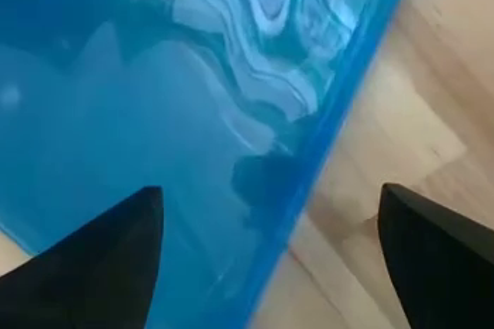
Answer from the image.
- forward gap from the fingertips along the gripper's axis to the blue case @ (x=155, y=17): 5 centimeters.
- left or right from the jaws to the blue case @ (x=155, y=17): Left.
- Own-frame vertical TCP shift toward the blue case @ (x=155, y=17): Up.
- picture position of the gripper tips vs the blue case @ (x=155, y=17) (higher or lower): Lower.
